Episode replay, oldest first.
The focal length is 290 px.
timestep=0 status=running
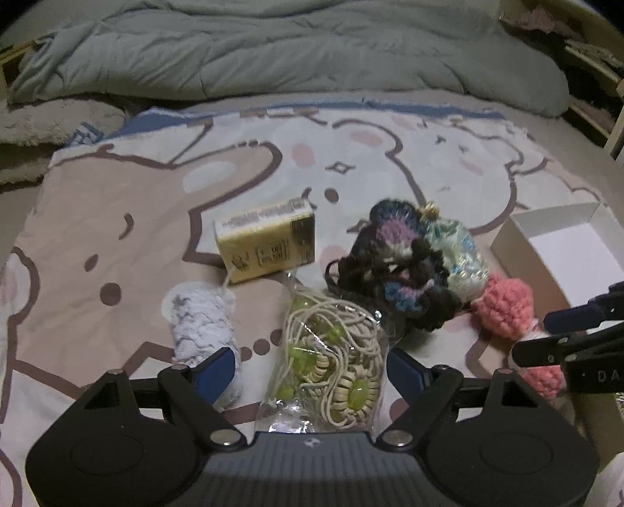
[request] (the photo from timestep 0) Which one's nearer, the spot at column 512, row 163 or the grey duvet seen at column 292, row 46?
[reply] The spot at column 512, row 163, by the look of it.
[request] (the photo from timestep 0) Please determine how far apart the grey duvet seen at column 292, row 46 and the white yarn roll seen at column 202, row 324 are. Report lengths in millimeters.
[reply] Close to 608 mm.
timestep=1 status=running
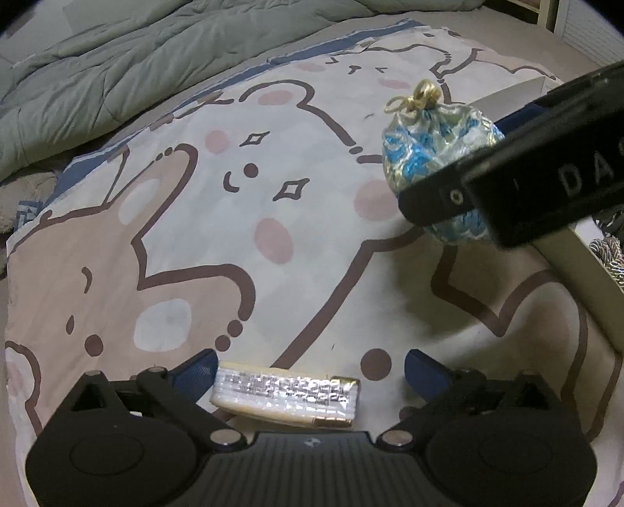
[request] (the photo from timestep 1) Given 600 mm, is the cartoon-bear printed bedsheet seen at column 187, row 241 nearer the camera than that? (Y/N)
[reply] Y.
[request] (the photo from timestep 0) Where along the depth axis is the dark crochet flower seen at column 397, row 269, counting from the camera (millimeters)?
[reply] 172 mm or so.
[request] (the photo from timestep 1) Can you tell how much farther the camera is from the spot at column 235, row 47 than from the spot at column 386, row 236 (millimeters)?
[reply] About 225 mm.
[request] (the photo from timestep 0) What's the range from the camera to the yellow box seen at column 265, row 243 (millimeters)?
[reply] About 209 mm.
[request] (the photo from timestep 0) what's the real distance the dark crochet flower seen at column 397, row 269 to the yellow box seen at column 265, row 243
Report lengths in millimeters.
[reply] About 96 mm.
